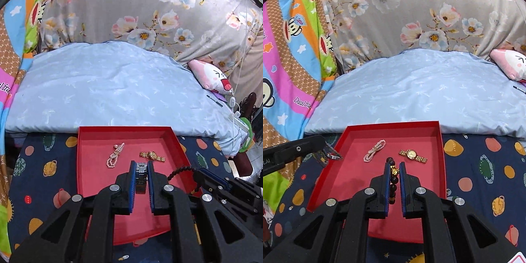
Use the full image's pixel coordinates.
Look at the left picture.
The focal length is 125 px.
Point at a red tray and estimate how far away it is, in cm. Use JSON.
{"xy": [121, 129], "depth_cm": 29.3}
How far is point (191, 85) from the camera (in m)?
0.75
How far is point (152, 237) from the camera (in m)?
0.17
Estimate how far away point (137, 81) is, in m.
0.51
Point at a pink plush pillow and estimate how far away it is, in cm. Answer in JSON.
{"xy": [212, 77], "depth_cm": 77.2}
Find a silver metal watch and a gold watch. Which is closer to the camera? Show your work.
Silver metal watch: pixel (141, 176), depth ≈ 11.0 cm
Gold watch: pixel (152, 156), depth ≈ 30.2 cm
Compare the depths: 11.0 < 30.2
Closer to the camera: silver metal watch
